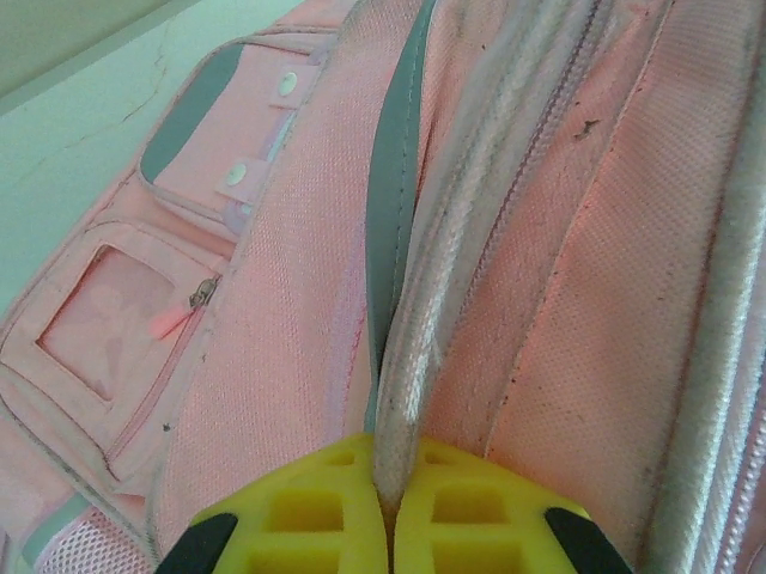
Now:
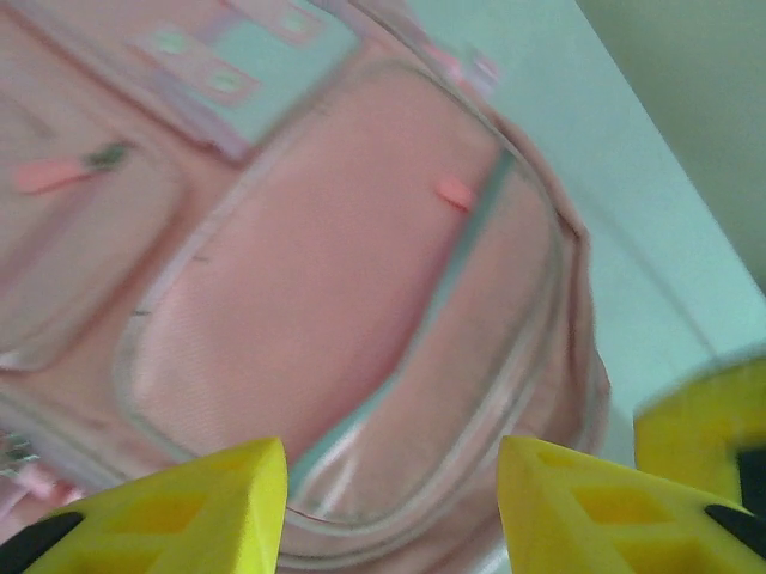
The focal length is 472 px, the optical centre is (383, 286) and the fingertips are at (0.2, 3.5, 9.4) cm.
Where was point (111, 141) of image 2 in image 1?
[207, 278]
